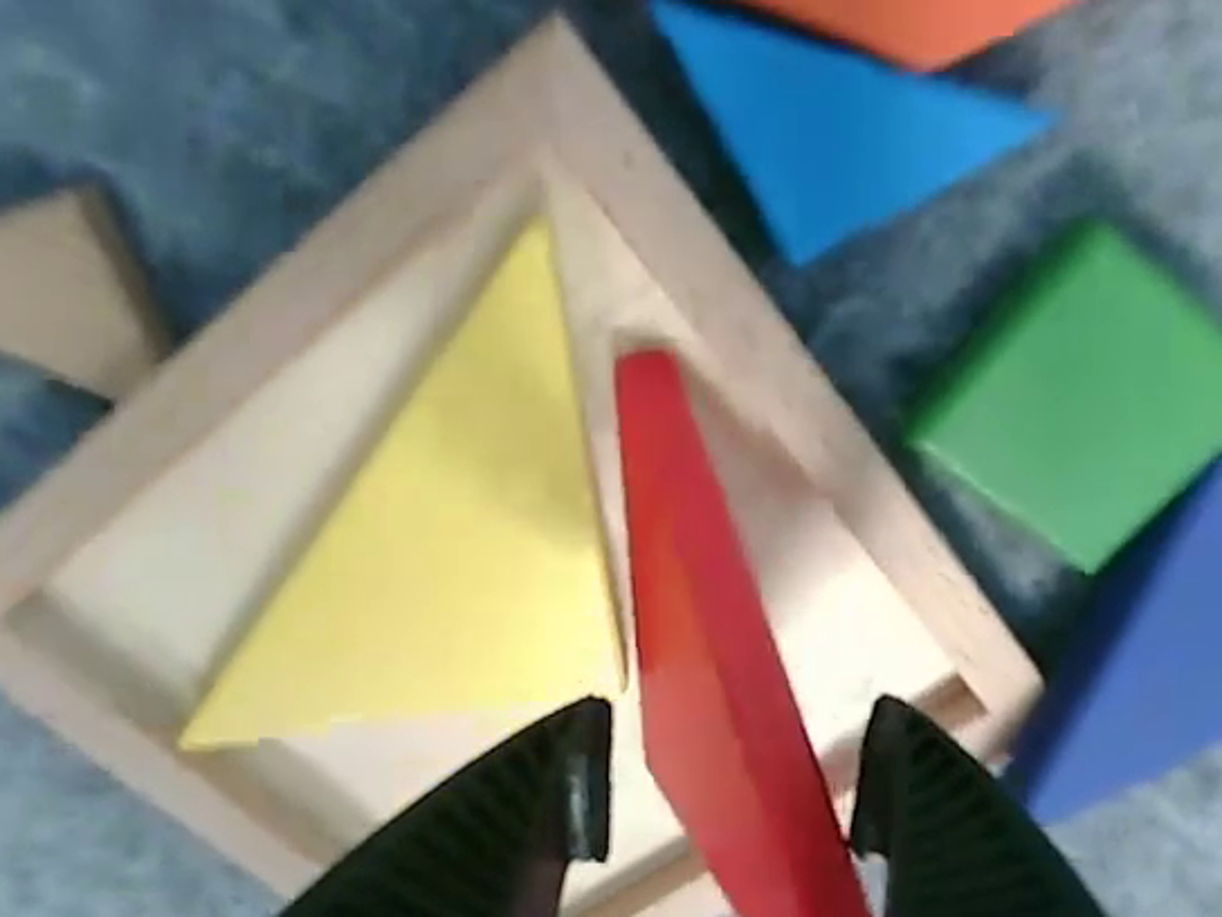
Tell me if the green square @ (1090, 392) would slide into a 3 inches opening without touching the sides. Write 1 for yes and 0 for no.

1

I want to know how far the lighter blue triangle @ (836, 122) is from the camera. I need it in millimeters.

about 116 millimeters

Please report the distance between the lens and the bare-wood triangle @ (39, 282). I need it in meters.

about 0.127 meters

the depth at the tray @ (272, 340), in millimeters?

about 123 millimeters

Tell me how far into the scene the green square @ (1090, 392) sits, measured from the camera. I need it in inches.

about 5.1 inches

